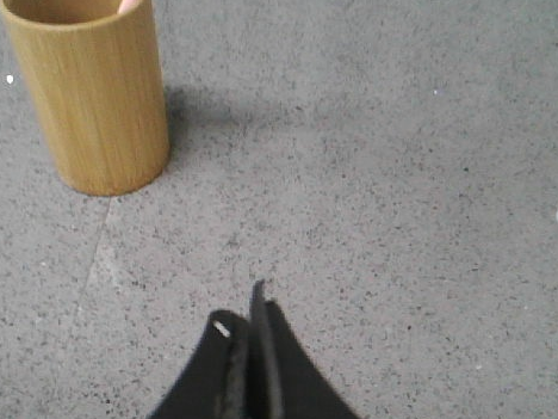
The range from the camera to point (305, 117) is 44 centimeters.
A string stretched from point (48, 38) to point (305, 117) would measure 20 centimeters.
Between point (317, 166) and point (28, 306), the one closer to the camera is point (28, 306).
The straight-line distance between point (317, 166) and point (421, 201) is 7 centimeters.
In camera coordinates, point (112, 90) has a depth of 32 centimeters.
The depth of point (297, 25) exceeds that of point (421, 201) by 12 centimeters.
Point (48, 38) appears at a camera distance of 29 centimeters.
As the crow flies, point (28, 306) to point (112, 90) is 13 centimeters.
